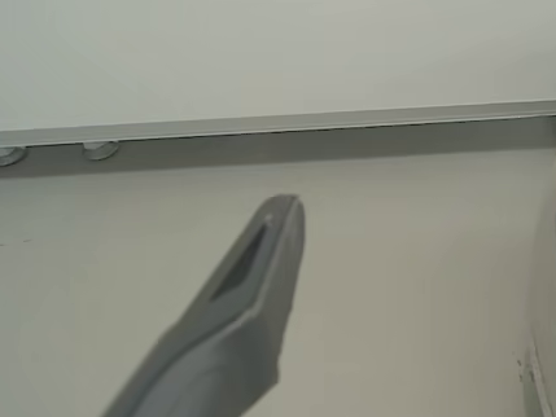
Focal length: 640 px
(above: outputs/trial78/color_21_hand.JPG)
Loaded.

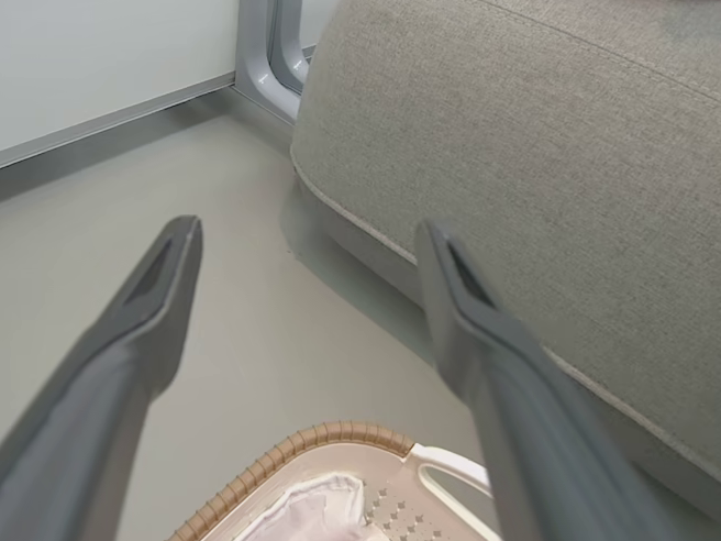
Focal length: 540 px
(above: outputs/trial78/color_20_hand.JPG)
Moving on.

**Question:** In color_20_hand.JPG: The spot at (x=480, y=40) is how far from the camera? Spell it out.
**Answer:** three hundred fifty-one millimetres

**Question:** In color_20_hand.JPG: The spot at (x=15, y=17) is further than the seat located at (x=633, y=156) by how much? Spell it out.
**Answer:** seventy-six millimetres

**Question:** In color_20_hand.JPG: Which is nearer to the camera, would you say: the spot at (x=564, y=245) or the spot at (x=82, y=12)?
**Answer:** the spot at (x=564, y=245)

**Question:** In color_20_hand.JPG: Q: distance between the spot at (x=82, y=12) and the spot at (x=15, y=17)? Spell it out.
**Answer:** sixty-three millimetres

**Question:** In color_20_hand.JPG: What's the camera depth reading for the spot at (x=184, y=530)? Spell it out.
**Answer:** two hundred fifty-one millimetres

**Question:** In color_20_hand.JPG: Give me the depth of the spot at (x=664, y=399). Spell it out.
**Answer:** three hundred seventy-five millimetres

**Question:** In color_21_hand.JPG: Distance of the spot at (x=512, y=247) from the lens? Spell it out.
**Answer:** five hundred thirty-four millimetres

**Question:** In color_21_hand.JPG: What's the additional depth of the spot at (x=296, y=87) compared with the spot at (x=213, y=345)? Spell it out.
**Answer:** four hundred eighty-seven millimetres

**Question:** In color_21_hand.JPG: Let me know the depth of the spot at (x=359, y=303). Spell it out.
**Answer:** five hundred twenty-six millimetres

